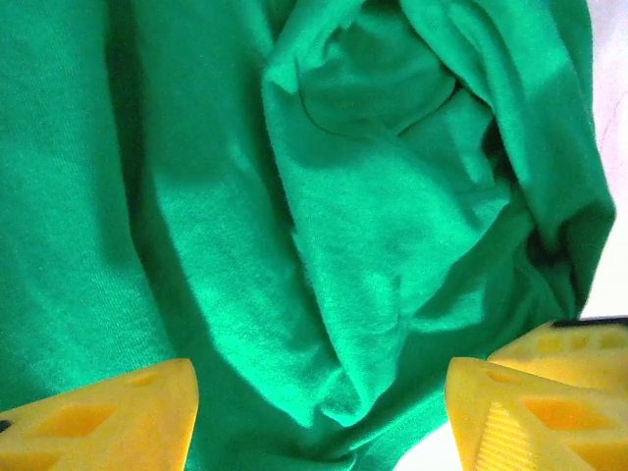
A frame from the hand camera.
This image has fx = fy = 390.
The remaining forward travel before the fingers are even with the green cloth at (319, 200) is 6 cm.
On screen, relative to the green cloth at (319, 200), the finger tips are lower.
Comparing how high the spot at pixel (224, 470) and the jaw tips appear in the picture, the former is lower.
